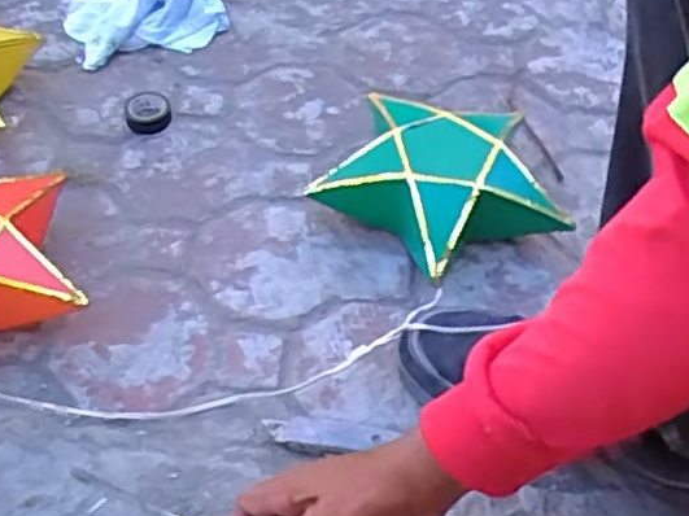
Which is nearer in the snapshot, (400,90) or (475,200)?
(475,200)

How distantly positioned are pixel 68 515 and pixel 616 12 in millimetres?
920

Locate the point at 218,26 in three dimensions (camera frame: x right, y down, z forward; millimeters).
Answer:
(-163, -301, 1048)

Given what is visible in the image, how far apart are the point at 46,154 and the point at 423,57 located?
478 mm

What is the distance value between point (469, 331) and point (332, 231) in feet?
0.674

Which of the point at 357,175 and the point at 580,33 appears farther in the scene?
the point at 580,33

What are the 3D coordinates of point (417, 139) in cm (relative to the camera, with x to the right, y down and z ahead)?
(7.2, -11.9, 83.2)

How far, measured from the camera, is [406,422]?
0.727m

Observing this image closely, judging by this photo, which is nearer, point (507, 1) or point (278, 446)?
point (278, 446)

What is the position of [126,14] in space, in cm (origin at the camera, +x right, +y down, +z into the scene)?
(-27.7, -31.0, 101.5)

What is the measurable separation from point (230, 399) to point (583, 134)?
52.0 cm

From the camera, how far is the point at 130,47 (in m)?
1.019

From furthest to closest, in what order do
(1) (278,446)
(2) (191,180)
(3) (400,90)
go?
(3) (400,90), (2) (191,180), (1) (278,446)

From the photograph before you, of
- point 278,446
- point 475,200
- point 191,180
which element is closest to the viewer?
point 278,446

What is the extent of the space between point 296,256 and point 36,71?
0.428m

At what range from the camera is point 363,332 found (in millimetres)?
781

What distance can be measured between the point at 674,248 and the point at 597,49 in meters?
0.758

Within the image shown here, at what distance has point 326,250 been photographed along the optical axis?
0.840 m

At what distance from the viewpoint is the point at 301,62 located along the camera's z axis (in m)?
1.026

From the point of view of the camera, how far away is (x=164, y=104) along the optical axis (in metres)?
0.951

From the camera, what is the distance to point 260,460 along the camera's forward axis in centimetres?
69.6

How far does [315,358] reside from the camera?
759mm

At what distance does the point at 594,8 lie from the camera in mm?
1129
